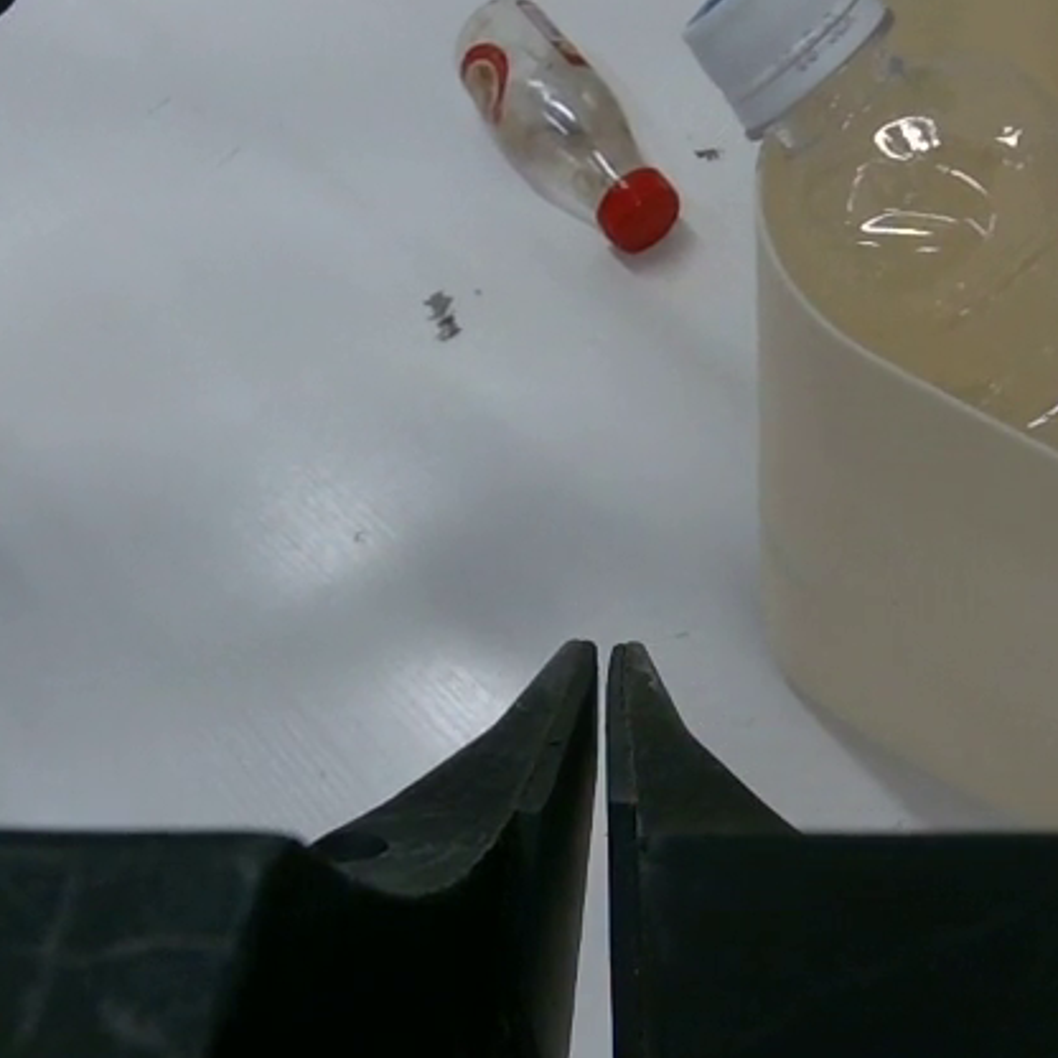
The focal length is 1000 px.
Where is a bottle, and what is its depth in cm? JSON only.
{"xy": [548, 105], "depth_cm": 50.1}
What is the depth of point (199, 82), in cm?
58.1
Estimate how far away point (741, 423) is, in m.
0.47
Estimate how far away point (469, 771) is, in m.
0.10
